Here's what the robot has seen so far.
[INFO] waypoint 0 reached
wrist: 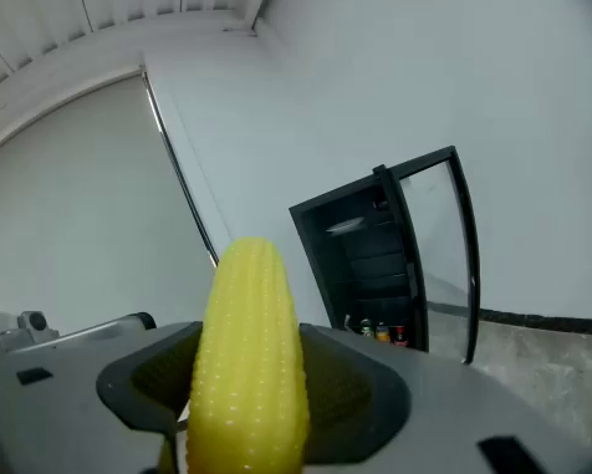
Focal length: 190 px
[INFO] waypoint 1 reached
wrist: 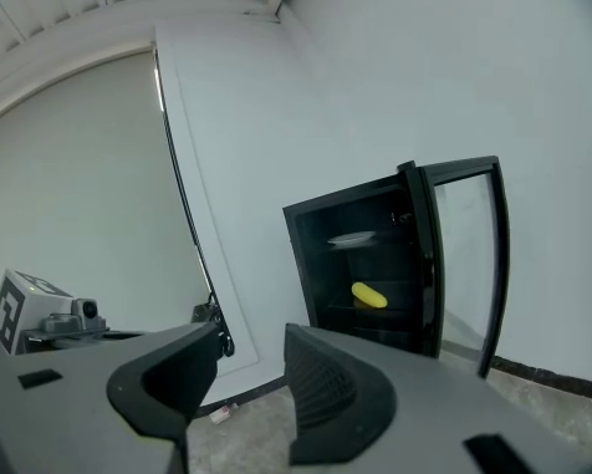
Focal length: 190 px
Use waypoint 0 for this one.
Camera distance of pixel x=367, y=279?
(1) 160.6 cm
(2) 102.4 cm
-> (2)
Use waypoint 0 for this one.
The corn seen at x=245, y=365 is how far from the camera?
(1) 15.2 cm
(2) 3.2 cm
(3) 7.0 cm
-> (3)
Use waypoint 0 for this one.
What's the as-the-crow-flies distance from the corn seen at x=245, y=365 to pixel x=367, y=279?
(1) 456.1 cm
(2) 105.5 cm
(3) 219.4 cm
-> (2)
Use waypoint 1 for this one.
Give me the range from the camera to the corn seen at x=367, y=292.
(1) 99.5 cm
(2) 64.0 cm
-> (2)
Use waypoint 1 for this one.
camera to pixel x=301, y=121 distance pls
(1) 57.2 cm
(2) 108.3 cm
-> (2)
